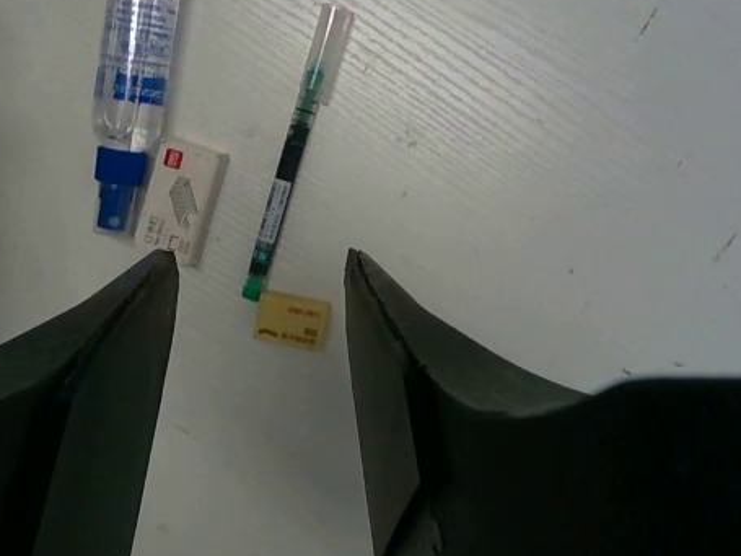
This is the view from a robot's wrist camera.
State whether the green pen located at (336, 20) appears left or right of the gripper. It's right for the green pen located at (336, 20).
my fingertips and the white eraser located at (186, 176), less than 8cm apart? Nope
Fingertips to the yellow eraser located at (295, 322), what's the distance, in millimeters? Around 149mm, I'd say.
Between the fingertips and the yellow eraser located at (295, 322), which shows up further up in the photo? The fingertips are further up in the photo.
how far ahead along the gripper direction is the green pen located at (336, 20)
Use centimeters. Estimated 16.3cm.
